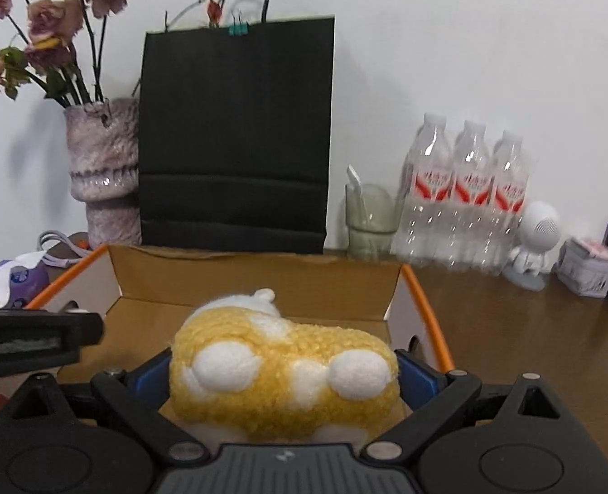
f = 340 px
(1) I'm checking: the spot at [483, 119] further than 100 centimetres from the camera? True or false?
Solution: false
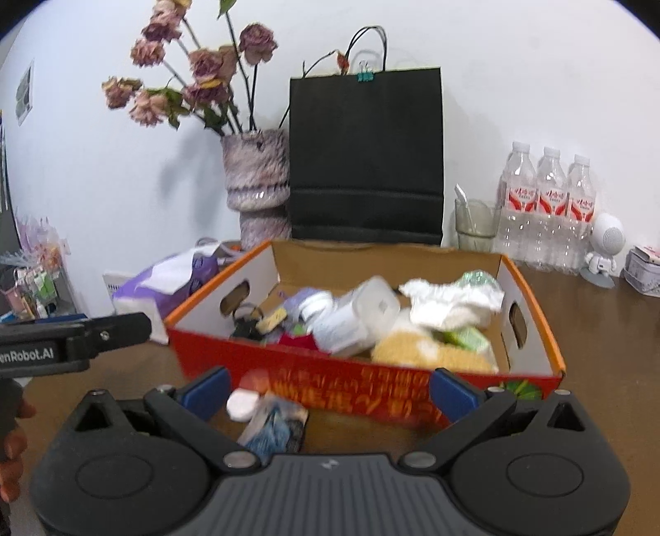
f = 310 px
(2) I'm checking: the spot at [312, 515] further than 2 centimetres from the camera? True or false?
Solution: true
